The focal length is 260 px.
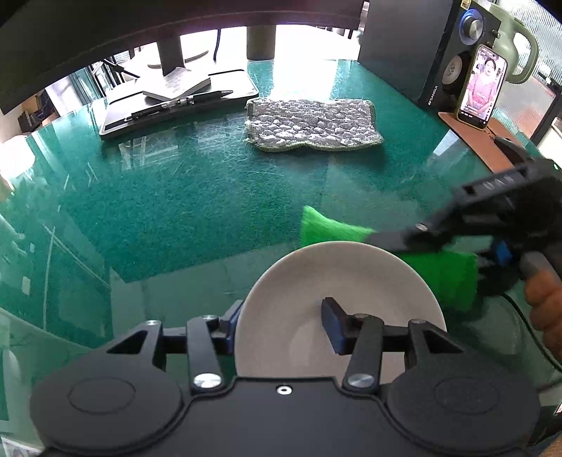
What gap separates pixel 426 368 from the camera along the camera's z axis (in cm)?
5.9

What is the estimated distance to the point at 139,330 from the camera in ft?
0.27

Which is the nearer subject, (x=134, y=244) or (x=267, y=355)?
(x=267, y=355)

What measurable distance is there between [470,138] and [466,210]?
1.112 feet

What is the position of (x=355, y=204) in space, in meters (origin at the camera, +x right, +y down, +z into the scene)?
(0.066, -0.036, 0.239)

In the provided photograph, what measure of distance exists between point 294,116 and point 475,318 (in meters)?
0.30

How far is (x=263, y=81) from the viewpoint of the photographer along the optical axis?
364 millimetres

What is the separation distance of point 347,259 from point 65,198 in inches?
11.76

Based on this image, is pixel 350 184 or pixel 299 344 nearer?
pixel 299 344

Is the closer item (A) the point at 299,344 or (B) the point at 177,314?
(A) the point at 299,344

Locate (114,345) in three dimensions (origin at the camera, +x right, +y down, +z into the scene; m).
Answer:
(-0.058, 0.035, 0.070)

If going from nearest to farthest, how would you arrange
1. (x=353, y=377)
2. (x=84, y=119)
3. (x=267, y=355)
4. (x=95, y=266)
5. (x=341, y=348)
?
(x=353, y=377) < (x=341, y=348) < (x=267, y=355) < (x=95, y=266) < (x=84, y=119)

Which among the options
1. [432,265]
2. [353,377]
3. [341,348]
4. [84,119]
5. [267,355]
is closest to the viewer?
[353,377]

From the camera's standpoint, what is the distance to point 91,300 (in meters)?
0.17

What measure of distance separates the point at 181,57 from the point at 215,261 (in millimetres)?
358

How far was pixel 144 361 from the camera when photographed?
2.48 inches

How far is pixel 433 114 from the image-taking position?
36.4cm

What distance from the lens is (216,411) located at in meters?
0.05

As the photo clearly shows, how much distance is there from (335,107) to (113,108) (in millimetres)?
324

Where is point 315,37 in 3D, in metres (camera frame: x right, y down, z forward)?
(0.099, -0.672, 0.661)

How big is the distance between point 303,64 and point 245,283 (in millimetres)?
447

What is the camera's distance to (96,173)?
23.8 centimetres

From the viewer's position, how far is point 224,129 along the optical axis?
286 mm
